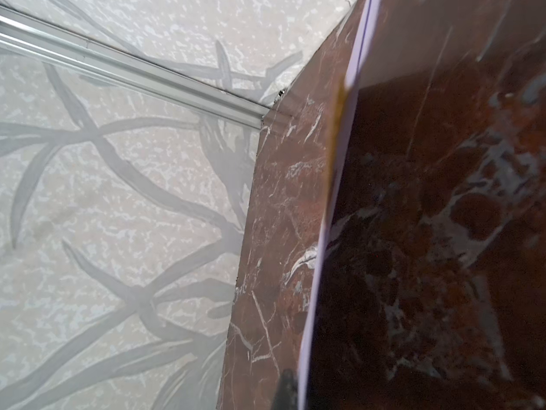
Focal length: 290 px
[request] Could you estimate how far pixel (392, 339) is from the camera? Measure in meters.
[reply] 0.130 meters.
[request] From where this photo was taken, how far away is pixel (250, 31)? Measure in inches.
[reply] 13.6 inches.
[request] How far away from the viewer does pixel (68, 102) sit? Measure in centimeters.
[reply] 42.0 centimeters.
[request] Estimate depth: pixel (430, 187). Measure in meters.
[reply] 0.127 meters.
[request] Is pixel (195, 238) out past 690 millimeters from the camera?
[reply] No.
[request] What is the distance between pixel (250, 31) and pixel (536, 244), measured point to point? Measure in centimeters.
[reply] 34.4 centimeters.
